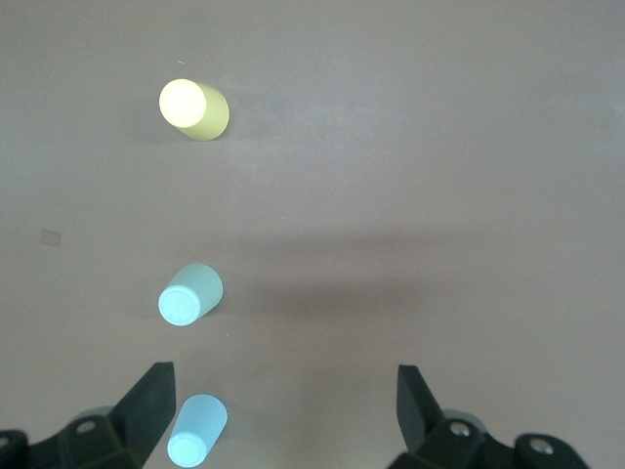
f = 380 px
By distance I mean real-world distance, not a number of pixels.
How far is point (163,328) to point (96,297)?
11.4 cm
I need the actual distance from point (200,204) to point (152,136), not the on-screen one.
11.8 cm
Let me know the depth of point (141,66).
52.4 cm
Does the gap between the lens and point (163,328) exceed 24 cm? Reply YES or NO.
YES
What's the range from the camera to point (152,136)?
54.0 cm
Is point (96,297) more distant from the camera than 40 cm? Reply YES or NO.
YES
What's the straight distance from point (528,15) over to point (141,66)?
53.6 cm
